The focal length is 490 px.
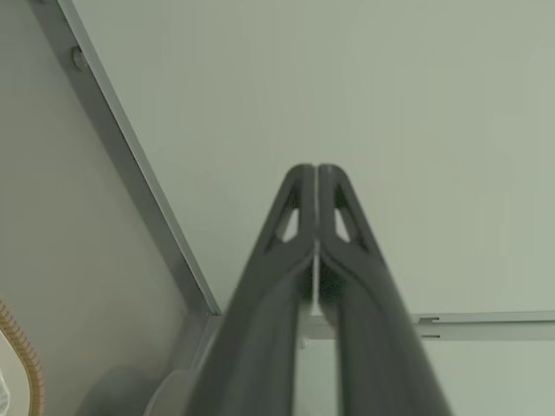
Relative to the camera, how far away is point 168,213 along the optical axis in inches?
32.50

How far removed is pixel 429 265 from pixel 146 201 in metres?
0.51

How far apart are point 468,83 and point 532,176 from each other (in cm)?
17.3

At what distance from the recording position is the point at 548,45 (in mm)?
520

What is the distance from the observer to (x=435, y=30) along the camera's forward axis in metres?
0.54

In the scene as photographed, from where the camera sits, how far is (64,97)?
2.308ft

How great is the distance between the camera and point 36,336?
0.64 meters

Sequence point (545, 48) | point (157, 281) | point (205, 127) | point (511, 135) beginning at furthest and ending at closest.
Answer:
point (157, 281) > point (205, 127) > point (511, 135) > point (545, 48)

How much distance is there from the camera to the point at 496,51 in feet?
1.77

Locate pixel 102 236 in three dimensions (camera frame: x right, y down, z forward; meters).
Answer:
(-0.269, 0.043, 0.773)

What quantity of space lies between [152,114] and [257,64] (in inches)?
7.27

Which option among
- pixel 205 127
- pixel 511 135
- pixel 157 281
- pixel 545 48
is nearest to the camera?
pixel 545 48

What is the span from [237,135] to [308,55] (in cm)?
16.6

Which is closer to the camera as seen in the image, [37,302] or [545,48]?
[545,48]

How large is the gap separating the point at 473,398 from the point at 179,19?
90.9cm

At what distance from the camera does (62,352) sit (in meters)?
0.69

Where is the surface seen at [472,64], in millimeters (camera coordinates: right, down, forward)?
(237, -175, 557)

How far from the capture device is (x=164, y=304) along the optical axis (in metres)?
0.93

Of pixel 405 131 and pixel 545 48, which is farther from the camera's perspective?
pixel 405 131

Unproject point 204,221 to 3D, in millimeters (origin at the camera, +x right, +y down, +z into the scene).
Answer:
(-120, 21, 825)

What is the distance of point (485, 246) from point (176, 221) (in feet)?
1.65

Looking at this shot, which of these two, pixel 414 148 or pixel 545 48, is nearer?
pixel 545 48

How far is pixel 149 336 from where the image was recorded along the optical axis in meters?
0.88
